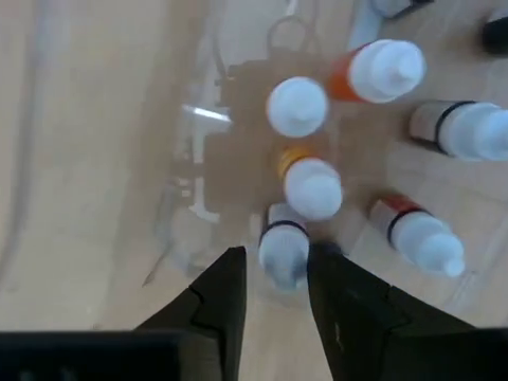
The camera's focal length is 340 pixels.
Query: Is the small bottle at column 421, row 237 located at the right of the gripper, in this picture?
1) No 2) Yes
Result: 2
